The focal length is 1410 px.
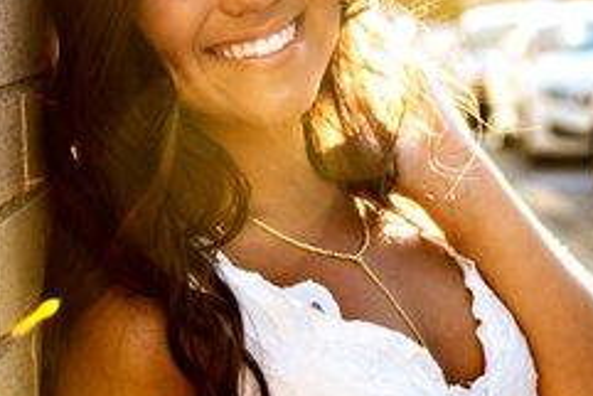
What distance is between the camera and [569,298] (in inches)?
91.2

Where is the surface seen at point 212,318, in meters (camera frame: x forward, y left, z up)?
(1.82, 0.11, -0.15)

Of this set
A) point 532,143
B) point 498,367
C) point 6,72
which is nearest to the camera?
point 6,72

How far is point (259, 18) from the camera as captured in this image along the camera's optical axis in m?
2.01

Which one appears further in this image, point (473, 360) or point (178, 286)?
point (473, 360)

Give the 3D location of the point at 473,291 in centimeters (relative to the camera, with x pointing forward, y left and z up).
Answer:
(223, -28, -15)

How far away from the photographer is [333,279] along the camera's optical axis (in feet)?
6.98

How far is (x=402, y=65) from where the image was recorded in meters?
2.65

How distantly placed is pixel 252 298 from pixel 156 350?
21 centimetres

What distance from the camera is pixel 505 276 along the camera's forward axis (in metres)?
2.31

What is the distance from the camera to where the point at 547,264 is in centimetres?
233

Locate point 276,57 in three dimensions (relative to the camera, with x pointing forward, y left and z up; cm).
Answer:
(205, 3, 20)

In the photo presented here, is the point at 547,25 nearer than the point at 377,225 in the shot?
No

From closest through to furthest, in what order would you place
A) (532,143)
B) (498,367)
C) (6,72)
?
(6,72) → (498,367) → (532,143)

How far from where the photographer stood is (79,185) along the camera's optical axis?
200 cm

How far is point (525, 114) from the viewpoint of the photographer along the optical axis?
1580cm

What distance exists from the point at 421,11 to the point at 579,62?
12450 mm

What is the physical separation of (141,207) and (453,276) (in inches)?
24.1

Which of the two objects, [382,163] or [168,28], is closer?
[168,28]

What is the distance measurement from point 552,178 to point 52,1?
42.6ft

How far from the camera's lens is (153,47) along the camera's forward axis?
204cm

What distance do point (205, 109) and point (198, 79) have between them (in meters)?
0.07

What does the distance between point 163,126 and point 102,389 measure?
1.48ft
